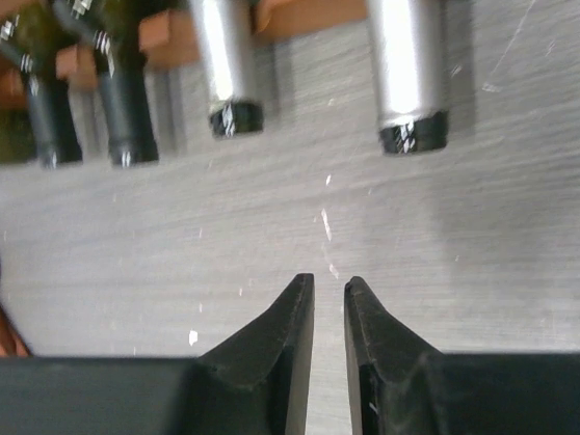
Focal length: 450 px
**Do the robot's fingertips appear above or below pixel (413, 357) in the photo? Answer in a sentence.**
The robot's fingertips appear above pixel (413, 357) in the photo.

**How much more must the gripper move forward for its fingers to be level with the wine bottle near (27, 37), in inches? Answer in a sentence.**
The remaining forward travel before the fingers are even with the wine bottle near (27, 37) is 8.5 in.

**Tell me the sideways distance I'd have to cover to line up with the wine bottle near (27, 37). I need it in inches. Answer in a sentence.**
Measured left/right from the fingertips, the wine bottle near (27, 37) sits 8.2 in to the left.

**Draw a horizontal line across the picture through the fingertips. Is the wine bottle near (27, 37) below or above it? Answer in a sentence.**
In the picture, the wine bottle near (27, 37) is above the fingertips.

